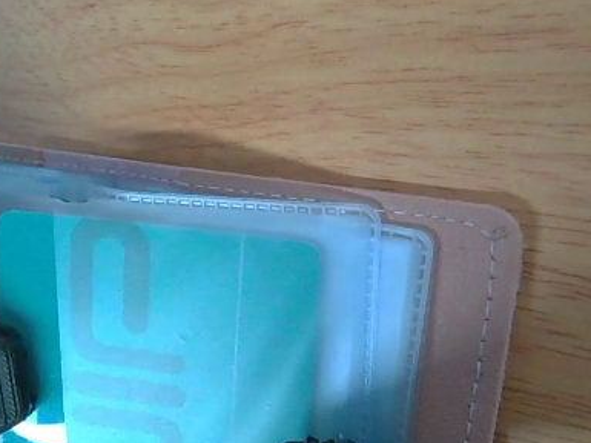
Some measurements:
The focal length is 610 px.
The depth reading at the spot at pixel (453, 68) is 8.3 centimeters.
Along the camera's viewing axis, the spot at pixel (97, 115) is 12.3 centimeters out.
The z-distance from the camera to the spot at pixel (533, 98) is 7.8 centimeters.
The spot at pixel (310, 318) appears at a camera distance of 8.9 centimeters.
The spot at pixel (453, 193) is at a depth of 8.5 centimeters.
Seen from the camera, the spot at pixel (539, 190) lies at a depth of 7.8 centimeters.
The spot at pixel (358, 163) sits 9.2 centimeters from the camera.
